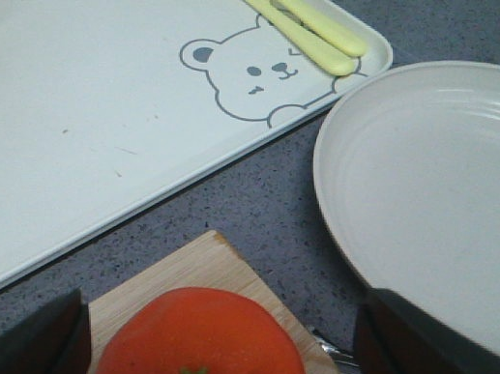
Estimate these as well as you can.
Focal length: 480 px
The TCP must translate sideways to align with the plate at pixel (423, 159), by 119 millimetres right.
Projected onto the approach axis, the distance from the fingertips to the plate at pixel (423, 159) comes to 172 millimetres.
The gripper's vertical error to the plate at pixel (423, 159), expressed in its own frame, is 3 millimetres up.
